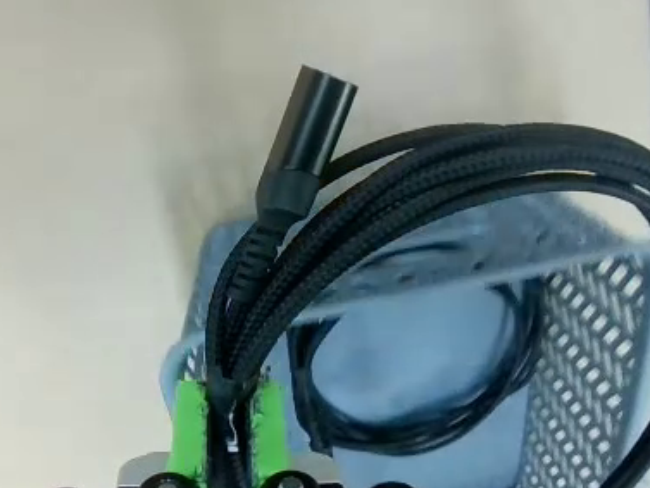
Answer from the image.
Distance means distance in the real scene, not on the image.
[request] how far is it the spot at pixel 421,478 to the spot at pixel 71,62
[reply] 37.3 cm.
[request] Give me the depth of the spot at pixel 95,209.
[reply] 32.7 cm.
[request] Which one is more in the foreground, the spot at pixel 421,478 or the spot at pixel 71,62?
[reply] The spot at pixel 71,62.
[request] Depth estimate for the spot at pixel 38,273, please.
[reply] 33.7 cm.
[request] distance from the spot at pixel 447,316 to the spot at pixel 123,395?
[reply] 21.5 cm.
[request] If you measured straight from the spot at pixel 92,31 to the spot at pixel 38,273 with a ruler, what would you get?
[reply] 14.5 cm.
